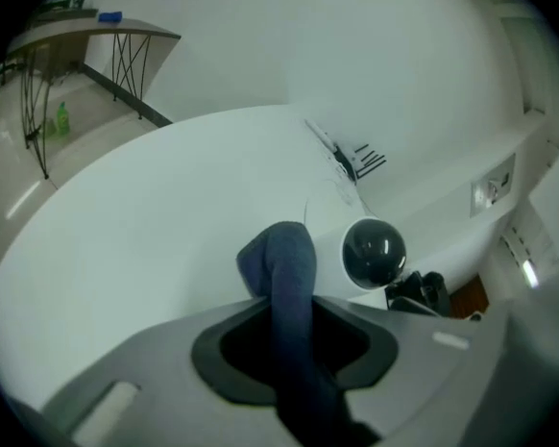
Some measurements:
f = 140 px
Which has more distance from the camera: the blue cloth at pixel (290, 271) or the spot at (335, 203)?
The spot at (335, 203)
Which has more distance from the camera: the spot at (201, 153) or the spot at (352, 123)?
The spot at (352, 123)
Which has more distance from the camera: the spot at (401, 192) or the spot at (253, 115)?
The spot at (401, 192)
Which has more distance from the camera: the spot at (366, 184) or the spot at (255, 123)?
The spot at (366, 184)
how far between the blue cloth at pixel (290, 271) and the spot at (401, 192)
132.1 centimetres
